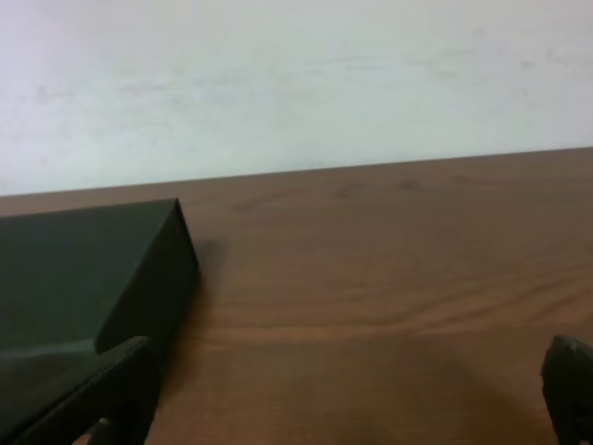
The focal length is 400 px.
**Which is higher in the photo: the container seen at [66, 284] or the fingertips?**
The container seen at [66, 284] is higher in the photo.

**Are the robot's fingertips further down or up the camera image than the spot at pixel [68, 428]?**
In the camera image, the robot's fingertips appear further up.

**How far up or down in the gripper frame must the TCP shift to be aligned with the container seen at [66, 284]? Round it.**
Move 0.08 m down.

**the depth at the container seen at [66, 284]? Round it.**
About 0.27 m.

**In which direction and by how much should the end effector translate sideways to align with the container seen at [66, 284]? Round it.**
About 0.19 m to the left, I think.

